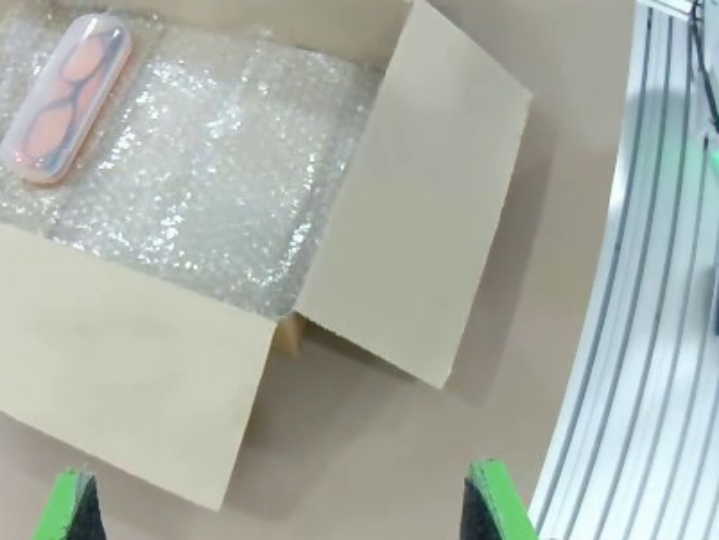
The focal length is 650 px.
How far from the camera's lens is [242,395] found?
0.368 m

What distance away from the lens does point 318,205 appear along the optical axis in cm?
47.7

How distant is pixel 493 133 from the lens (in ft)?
1.482

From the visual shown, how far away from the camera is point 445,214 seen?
418 millimetres

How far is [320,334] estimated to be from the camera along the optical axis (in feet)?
1.513

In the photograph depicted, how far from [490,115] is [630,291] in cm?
28.8

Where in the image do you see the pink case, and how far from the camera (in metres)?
[67, 95], 0.488 metres

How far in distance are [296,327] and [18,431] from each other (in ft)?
0.747

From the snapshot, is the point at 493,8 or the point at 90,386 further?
the point at 493,8

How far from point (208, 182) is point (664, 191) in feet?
1.610

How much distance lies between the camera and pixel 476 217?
1.420 ft

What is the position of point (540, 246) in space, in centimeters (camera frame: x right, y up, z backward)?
(13.8, 1.8, -48.5)

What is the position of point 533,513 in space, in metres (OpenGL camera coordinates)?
(0.164, -0.219, -0.555)

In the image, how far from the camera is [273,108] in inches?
19.93

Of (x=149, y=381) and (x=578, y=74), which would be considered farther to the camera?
(x=578, y=74)

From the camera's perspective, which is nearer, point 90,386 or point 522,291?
point 90,386

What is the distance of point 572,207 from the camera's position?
1.627ft

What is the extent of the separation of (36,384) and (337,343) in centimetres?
21.0
